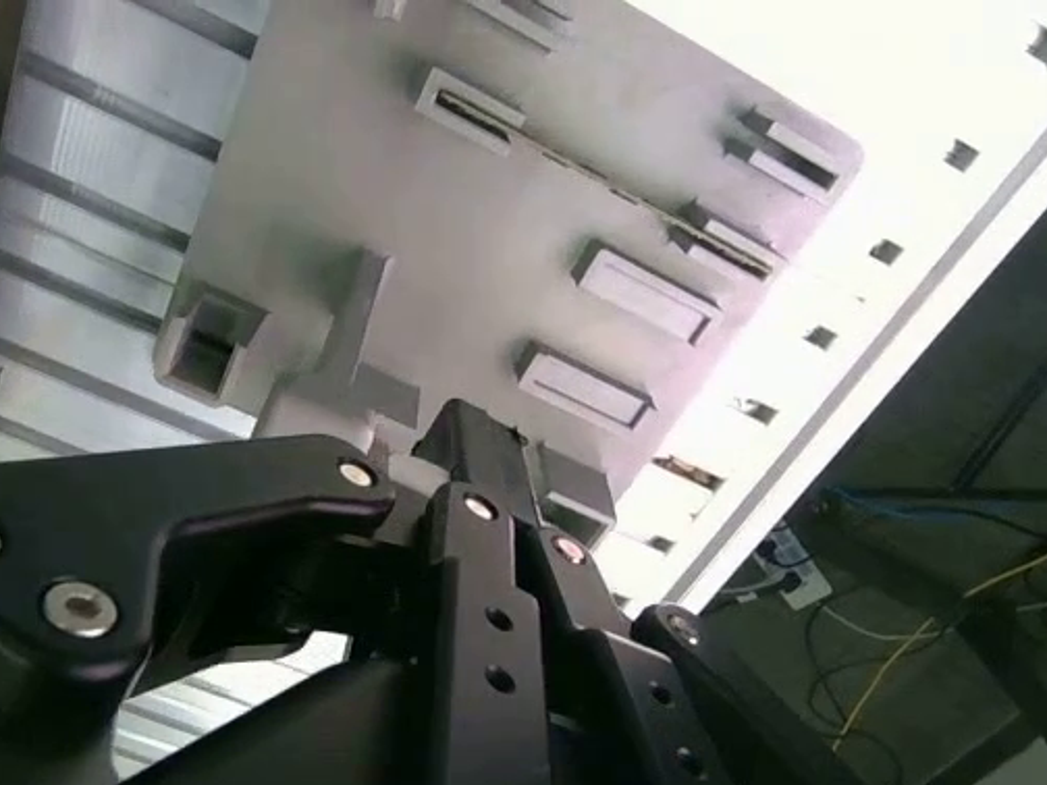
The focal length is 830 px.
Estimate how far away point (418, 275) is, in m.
0.33
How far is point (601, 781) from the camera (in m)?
0.09
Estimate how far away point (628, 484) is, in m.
0.38
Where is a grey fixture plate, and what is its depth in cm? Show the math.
Position in the image: (331, 167)
Edges: (227, 141), (756, 306)
Size in the image = √((756 − 227)² + (306 − 141)²) = 554 px
True size ≈ 21.7 cm
Depth = focal length × true size / size in the image = 830 × 21.7 / 554 = 32.5 cm
